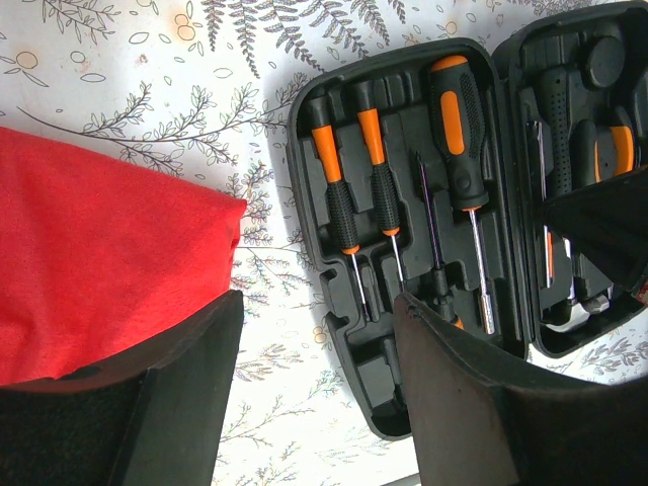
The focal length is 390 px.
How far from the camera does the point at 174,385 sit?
0.08 meters

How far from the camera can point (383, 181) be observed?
243 mm

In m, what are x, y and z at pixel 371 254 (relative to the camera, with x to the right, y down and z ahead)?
(0.029, 0.004, 0.257)

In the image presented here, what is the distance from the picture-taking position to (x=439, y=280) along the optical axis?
0.27m

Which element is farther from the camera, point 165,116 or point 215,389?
point 165,116

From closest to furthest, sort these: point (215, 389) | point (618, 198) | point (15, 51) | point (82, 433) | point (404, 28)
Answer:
point (82, 433) < point (215, 389) < point (15, 51) < point (618, 198) < point (404, 28)

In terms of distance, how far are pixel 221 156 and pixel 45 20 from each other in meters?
0.10

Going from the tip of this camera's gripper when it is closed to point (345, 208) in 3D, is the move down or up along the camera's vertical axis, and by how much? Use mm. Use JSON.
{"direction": "up", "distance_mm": 43}

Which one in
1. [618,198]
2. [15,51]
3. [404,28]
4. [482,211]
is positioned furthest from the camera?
[482,211]

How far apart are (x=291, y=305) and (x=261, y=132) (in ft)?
0.37

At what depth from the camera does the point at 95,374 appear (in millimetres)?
72

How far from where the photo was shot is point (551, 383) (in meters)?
0.07

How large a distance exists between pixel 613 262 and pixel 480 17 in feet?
0.60

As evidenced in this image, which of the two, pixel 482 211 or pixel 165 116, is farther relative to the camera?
pixel 482 211

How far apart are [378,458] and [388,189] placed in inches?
8.76

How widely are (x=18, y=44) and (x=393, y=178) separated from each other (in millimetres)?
208

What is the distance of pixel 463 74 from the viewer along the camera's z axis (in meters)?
0.24

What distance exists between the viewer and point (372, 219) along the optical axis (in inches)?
10.01

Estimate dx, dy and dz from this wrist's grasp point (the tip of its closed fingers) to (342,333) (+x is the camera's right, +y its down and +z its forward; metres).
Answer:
(0.014, 0.035, 0.103)

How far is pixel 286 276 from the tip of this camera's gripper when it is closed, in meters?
0.11

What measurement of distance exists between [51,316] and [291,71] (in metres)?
0.18

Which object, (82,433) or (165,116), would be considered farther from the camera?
(165,116)

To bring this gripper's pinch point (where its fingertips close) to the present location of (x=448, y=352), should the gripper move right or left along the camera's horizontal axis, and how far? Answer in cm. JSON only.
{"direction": "right", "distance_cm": 3.1}

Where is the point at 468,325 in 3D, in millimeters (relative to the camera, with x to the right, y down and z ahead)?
(108, 58, 299)

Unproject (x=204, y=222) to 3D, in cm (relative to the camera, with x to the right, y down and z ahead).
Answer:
(-6.6, -1.5, 21.2)

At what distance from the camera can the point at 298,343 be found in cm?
27.4

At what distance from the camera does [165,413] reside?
7.8 centimetres
